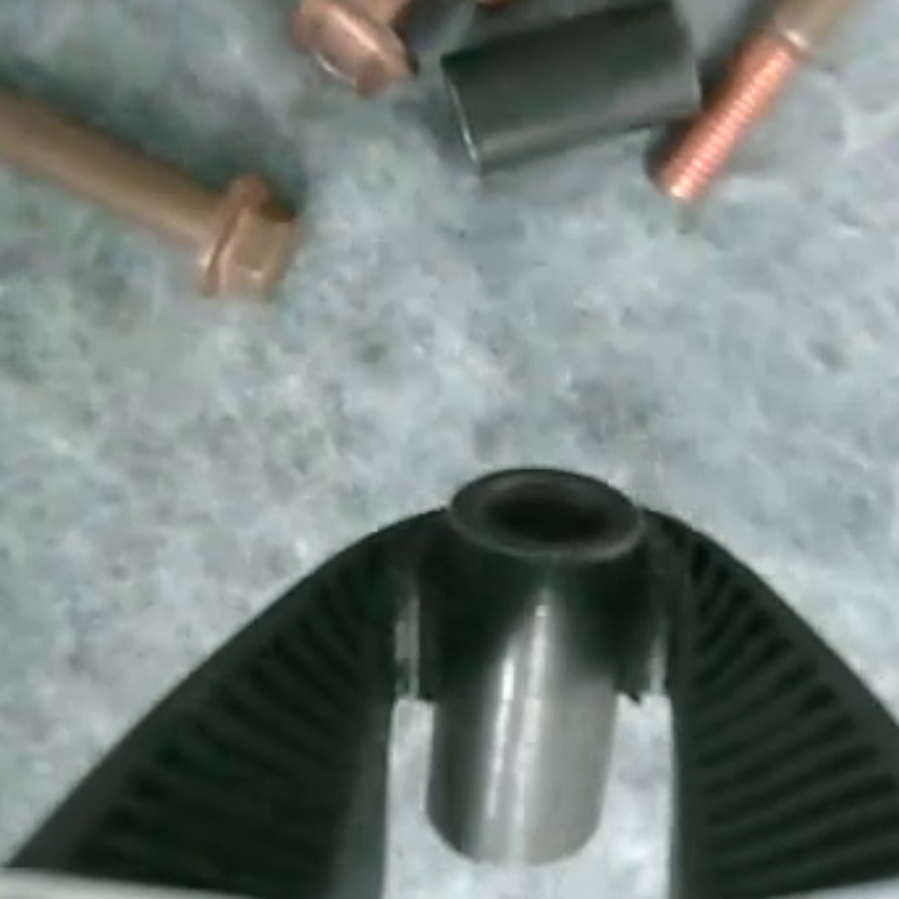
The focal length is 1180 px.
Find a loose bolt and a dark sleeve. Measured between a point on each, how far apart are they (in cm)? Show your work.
Loose bolt: pixel (45, 140), depth: about 16.2 cm
Dark sleeve: pixel (520, 745), depth: about 11.4 cm
Gap across the image: about 9.4 cm
Depth gap = 16.2 - 11.4 = 4.8 cm
Total distance = sqrt(gap across the image^2 + depth gap^2) = sqrt(9.4^2 + 4.8^2) = 10.6 cm
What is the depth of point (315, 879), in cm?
8.0
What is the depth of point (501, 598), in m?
0.110
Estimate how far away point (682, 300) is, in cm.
18.4
